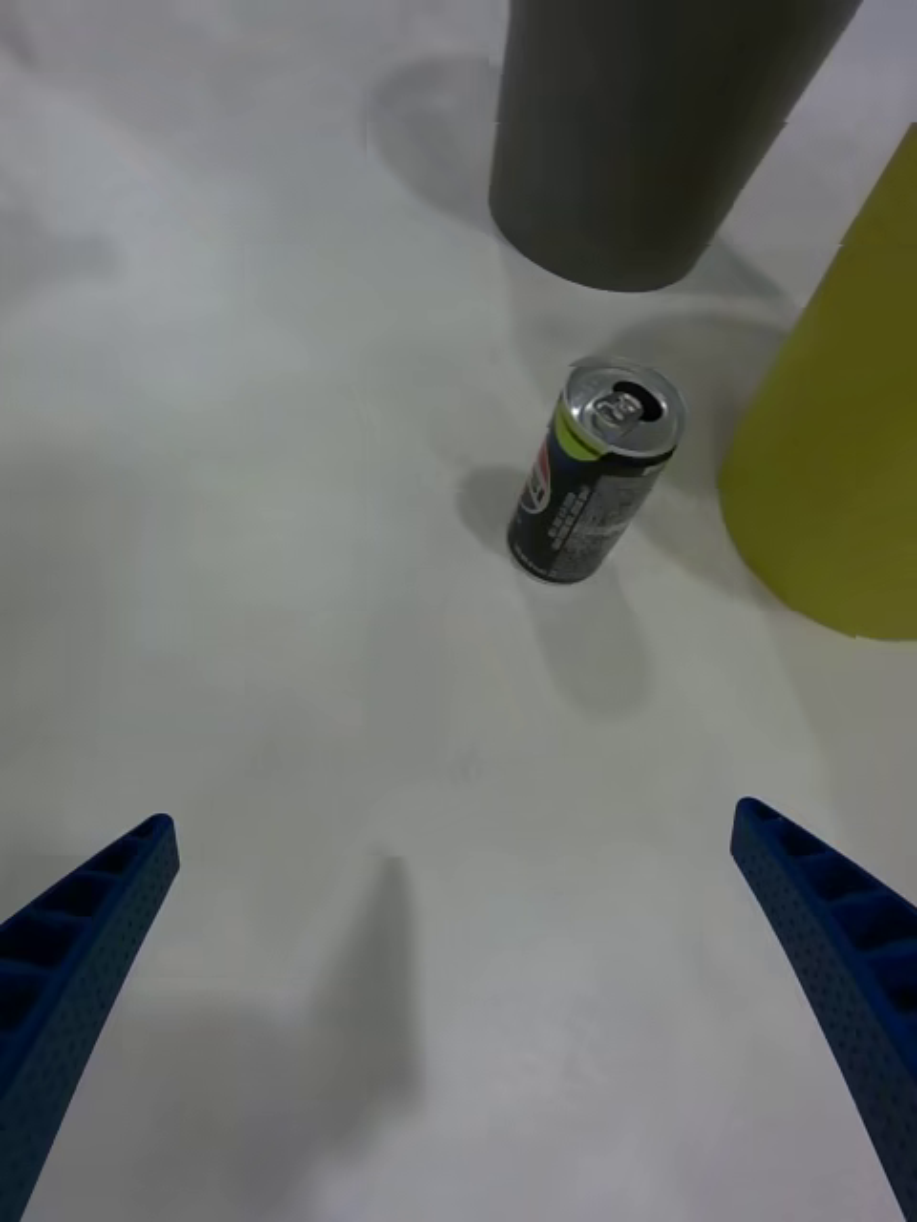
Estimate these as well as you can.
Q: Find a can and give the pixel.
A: column 593, row 470
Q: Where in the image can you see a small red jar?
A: No small red jar in view, so I can't say.
